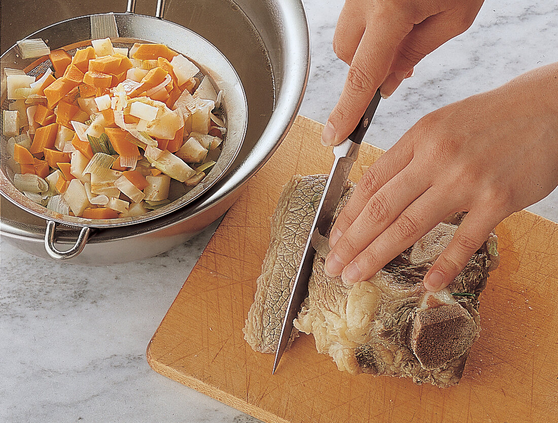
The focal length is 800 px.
Input: Which is nearer in depth, the diced carrot at (153, 51) or the cooked meat chunk?
Output: The cooked meat chunk
Input: Does the cooked meat chunk measure wider than 100 mm across?
Output: Yes
Input: The diced carrot at (153, 51) — how long is it, in millimeters? A rough figure will do.
Output: 34 mm
